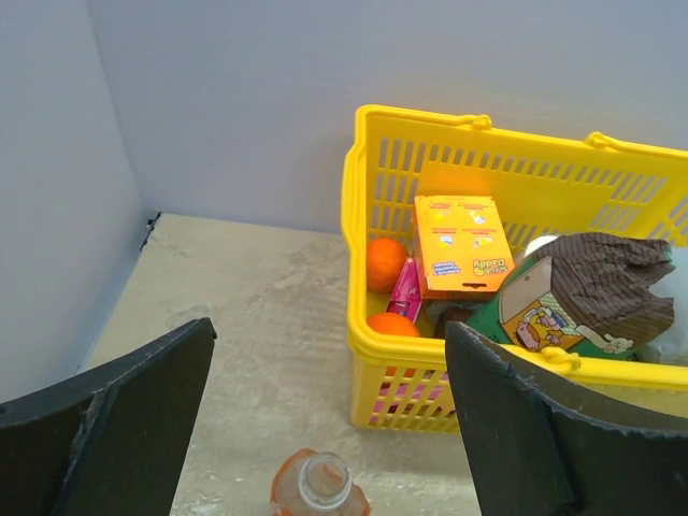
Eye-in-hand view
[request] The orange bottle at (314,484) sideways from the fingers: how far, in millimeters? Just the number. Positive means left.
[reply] 13
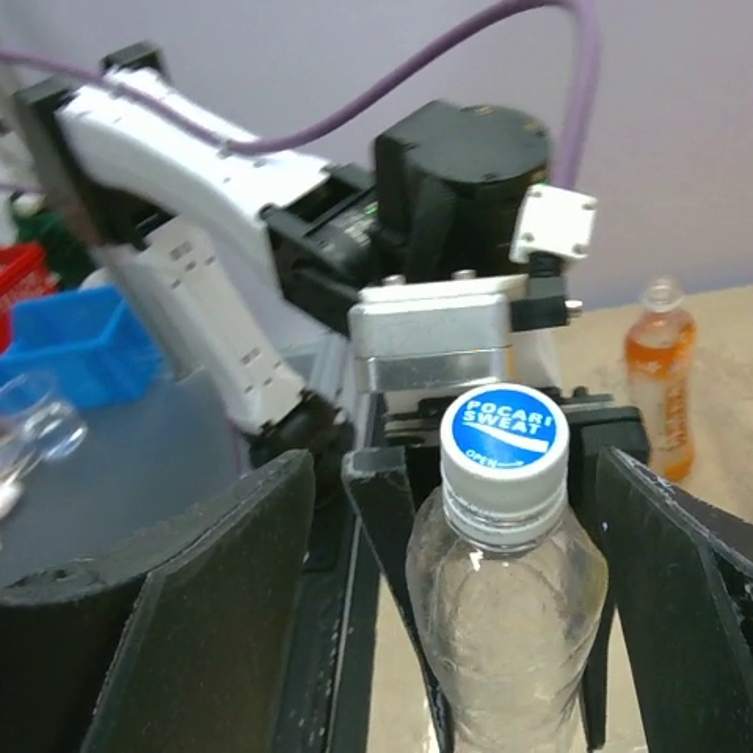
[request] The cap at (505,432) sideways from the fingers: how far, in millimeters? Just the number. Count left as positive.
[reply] -12
